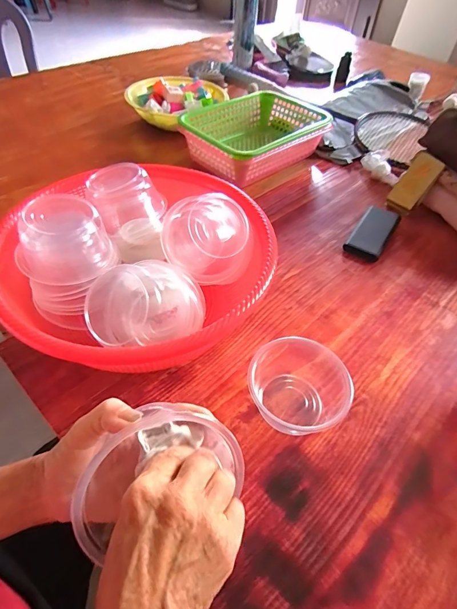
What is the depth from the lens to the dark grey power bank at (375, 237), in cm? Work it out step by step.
Edge pixels: (385, 208), (357, 257)
Physical size across the view ≈ 10.5 cm
Apparent size = √((385 − 357)² + (257 − 208)²) = 56 px
Focal length ≈ 360 px
Depth = focal length × physical size / apparent size = 360 × 10.5 / 56 = 67.5 cm
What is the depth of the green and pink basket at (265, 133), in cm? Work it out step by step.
Edge pixels: (196, 163), (323, 110)
Physical size across the view ≈ 30.8 cm
Apparent size = √((323 − 196)² + (163 − 110)²) = 138 px
Depth = focal length × physical size / apparent size = 360 × 30.8 / 138 = 80.3 cm
